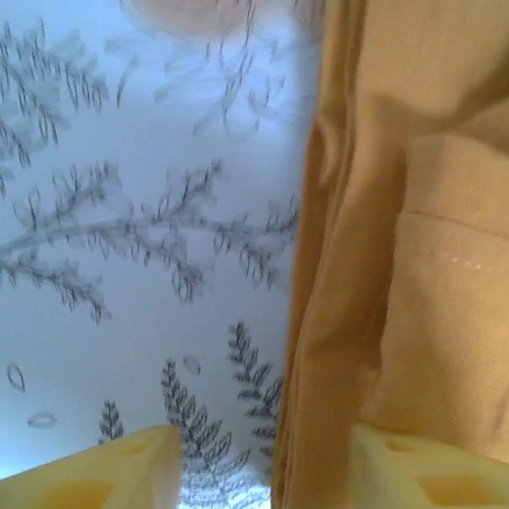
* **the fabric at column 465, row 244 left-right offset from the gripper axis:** 4 centimetres right
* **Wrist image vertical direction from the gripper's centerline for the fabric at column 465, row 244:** Up
